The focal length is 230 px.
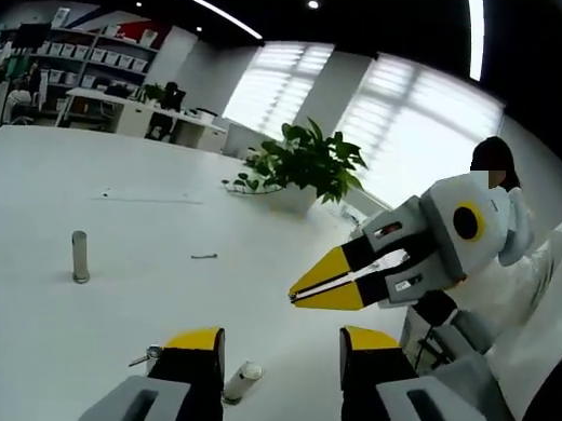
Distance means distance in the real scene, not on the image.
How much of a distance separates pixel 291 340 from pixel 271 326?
0.117 feet

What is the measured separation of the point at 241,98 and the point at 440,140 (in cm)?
331.0

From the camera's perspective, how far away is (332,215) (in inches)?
47.85

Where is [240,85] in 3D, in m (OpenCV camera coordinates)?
(-0.759, -2.400, 3.878)

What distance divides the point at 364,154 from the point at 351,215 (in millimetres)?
1375

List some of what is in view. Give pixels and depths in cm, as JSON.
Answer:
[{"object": "loose cotter pin", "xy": [204, 257], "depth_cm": 37.7}]

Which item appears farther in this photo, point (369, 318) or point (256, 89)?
point (256, 89)

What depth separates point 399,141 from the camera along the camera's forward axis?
2227mm

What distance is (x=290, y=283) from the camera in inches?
17.05

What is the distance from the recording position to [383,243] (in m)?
0.159

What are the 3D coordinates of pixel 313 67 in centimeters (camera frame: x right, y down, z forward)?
(49.8, -219.2, 298.1)

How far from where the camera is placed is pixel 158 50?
347.0 cm

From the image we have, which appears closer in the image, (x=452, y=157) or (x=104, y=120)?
(x=452, y=157)

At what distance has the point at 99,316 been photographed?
17.3 cm

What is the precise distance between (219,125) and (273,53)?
5.649 ft

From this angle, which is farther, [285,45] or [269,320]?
[285,45]

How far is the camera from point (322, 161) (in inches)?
32.41

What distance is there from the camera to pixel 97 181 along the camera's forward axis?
0.397 metres
